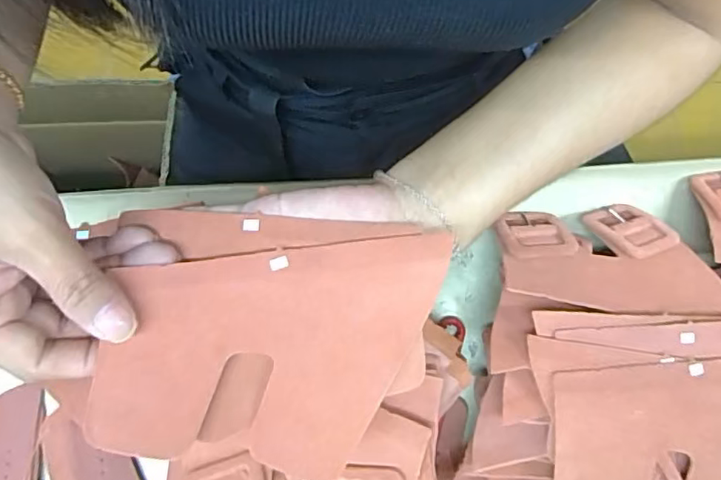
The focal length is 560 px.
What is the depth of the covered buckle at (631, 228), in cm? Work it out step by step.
Opposite edges: (584, 214), (668, 249)
True span ≈ 6.2 cm
Apparent span = √((668 − 584)² + (249 − 214)²) = 91 px
Distance from the camera = focal length × true span / apparent span = 560 × 6.2 / 91 = 38.2 cm
